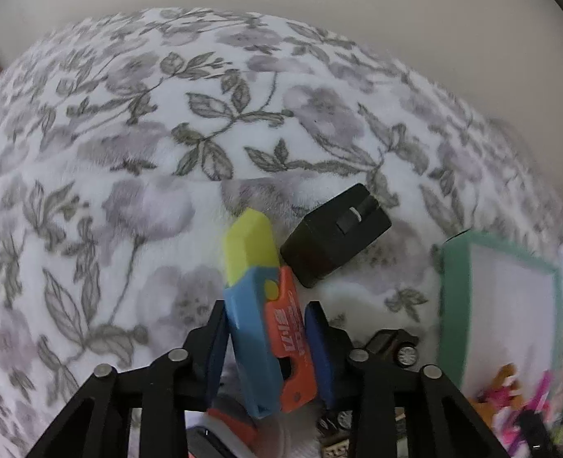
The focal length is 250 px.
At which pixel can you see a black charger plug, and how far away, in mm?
(336, 236), 106 mm

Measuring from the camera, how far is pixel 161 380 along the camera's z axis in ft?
0.191

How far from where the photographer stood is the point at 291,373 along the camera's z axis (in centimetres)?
9.6

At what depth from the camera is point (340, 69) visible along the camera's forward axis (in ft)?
0.755

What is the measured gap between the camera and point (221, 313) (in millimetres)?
101

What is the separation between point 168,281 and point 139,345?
0.139 ft

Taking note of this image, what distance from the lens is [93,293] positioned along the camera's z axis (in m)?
0.121

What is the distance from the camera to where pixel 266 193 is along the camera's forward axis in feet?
0.524

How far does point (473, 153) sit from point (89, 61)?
1.596ft

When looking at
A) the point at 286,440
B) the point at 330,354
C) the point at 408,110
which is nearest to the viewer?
the point at 330,354

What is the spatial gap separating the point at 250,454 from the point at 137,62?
34.0 cm

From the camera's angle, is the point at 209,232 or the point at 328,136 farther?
the point at 328,136

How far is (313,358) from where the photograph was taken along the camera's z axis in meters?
0.091

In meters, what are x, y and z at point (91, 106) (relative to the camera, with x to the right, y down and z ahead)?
(-0.181, -0.125, 0.173)

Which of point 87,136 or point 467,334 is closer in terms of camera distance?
point 467,334

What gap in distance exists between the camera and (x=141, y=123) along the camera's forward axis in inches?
6.69

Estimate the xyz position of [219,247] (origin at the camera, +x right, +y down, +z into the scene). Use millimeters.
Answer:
(-36, 11, 145)

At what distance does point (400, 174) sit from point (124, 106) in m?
0.245
